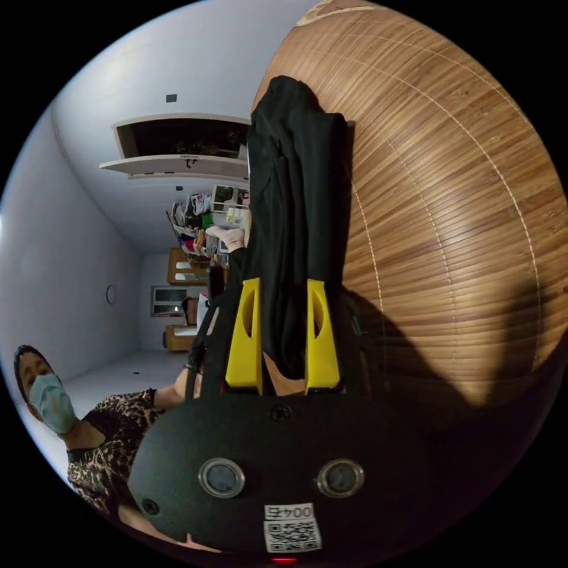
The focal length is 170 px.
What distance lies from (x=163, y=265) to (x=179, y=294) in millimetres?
1108

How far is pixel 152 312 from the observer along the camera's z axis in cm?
407.3

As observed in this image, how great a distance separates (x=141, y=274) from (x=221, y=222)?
13.136 ft

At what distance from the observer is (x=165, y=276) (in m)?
4.384

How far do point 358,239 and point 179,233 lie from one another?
3.497m

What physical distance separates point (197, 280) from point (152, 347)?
99.96 inches

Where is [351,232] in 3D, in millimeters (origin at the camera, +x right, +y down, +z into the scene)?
(64, -56, 153)

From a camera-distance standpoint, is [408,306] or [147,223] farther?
[147,223]

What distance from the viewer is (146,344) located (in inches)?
149.58

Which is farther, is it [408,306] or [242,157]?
[242,157]

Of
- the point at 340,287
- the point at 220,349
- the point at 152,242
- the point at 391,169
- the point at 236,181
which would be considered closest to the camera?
the point at 220,349

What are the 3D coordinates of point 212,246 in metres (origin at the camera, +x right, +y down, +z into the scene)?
(-1.165, -0.663, 2.417)

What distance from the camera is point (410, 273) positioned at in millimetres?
100

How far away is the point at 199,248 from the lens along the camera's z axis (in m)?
2.461

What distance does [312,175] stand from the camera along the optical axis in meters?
0.157

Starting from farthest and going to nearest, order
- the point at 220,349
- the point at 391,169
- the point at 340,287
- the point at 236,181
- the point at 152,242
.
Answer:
the point at 152,242
the point at 236,181
the point at 340,287
the point at 391,169
the point at 220,349

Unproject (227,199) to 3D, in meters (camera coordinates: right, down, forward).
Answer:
(-0.887, -1.336, 2.190)

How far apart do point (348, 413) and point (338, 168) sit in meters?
0.214

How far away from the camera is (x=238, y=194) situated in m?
2.253

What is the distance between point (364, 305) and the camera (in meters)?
0.141

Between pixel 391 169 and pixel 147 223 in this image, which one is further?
pixel 147 223

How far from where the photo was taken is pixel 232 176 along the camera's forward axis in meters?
2.028

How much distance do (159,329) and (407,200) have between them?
573.5cm
